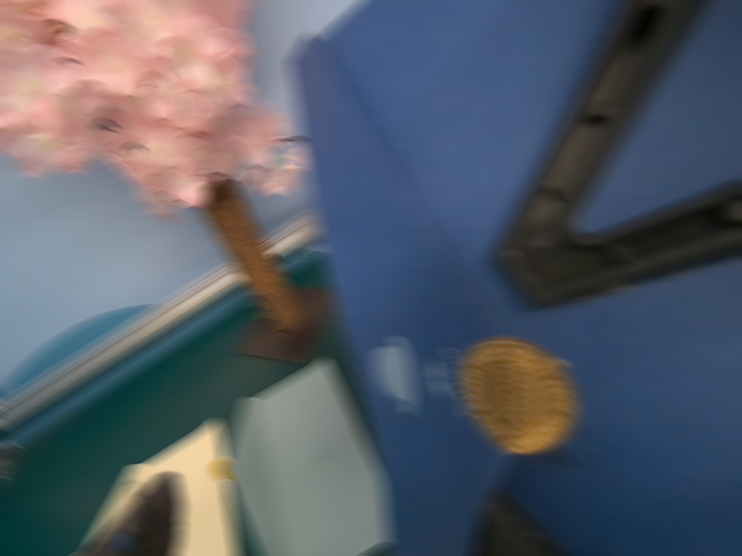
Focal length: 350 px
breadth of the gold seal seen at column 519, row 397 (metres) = 0.020
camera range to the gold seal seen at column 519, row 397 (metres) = 0.071
